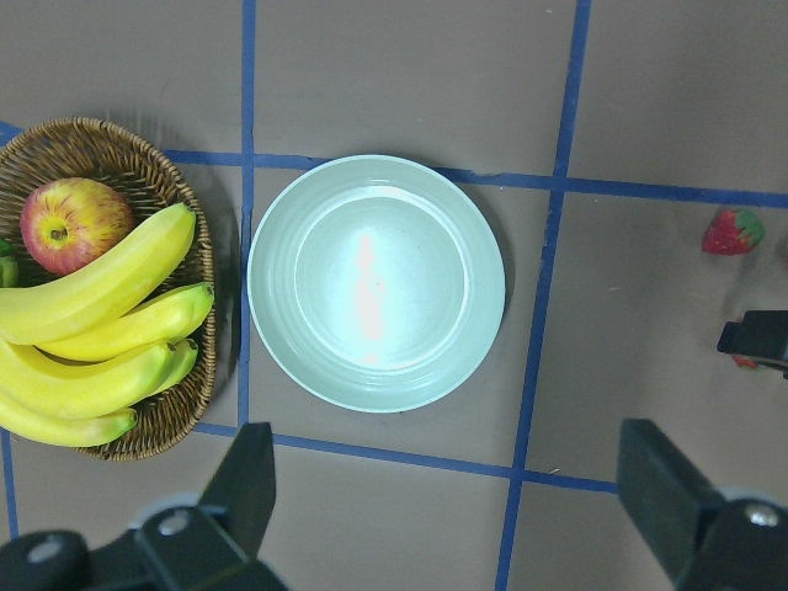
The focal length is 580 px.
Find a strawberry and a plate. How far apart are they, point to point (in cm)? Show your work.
Strawberry: at (734, 233), depth ≈ 38.1 cm
Plate: at (376, 288), depth ≈ 44.9 cm
Difference across the image ≈ 24.3 cm
Depth difference = 44.9 − 38.1 = 6.8 cm
Distance = √(difference across the image² + depth difference²) = √(24.3² + 6.8²) = 25.2 cm
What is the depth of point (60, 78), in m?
0.458
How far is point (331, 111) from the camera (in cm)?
43.1
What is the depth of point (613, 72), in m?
0.396
